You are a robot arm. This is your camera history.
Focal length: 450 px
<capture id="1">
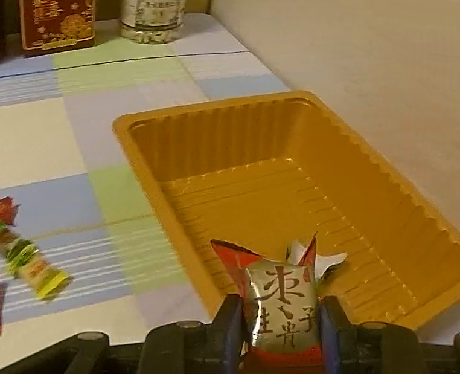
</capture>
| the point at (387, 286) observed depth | 36.0 centimeters |
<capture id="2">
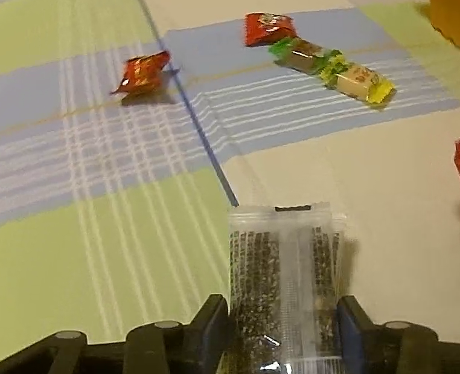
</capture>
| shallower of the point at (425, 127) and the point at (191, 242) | The point at (191, 242) |
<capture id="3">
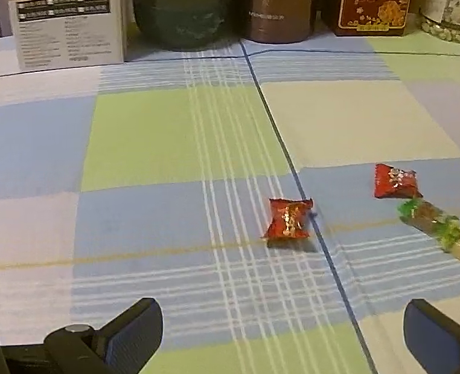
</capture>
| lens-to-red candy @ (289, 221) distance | 31.1 centimeters |
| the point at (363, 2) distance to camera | 54.1 centimeters |
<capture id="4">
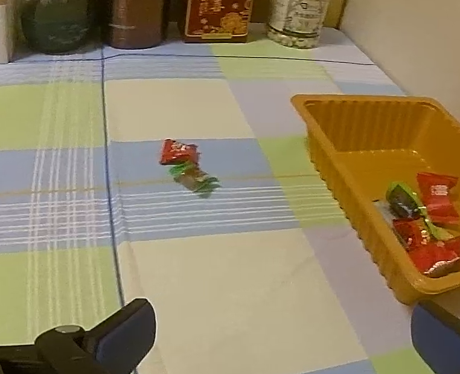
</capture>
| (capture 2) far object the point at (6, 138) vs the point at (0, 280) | The point at (6, 138) |
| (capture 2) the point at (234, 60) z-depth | 30.6 centimeters |
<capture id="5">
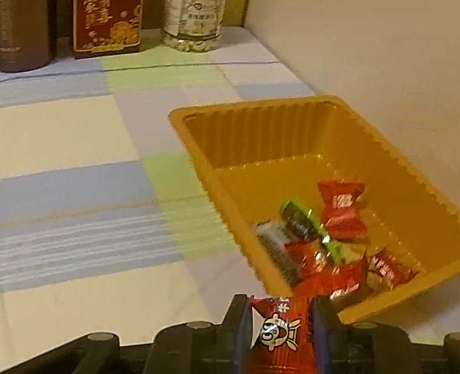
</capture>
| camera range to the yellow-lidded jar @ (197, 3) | 65.3 centimeters |
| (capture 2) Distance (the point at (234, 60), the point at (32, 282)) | 19.7 centimeters |
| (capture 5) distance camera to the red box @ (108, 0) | 59.9 centimeters |
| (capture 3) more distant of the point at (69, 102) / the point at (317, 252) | The point at (69, 102) |
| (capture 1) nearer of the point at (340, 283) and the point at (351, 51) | The point at (340, 283) |
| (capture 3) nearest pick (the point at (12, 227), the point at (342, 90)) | The point at (12, 227) |
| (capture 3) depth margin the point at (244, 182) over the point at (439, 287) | 8.1 centimeters |
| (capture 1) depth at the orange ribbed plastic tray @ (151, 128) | 38.8 centimeters |
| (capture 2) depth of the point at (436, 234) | 20.6 centimeters |
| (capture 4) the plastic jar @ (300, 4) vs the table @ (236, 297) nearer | The table |
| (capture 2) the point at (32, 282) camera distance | 19.2 centimeters |
